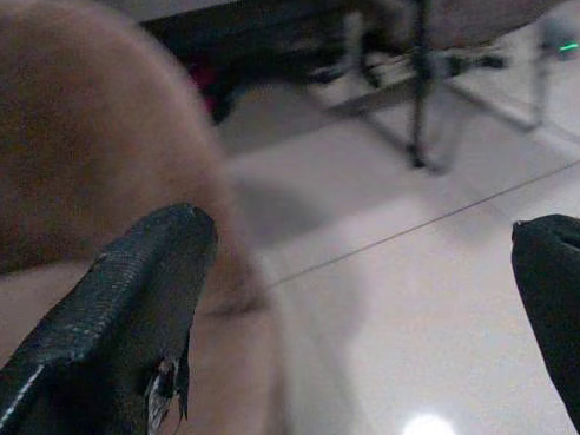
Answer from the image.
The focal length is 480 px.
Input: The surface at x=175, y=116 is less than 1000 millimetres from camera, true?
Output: Yes.
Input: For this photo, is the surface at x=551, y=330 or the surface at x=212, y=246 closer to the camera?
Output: The surface at x=551, y=330.
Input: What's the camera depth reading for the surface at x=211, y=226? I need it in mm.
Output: About 102 millimetres.
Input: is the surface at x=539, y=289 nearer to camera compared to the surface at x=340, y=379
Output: Yes.
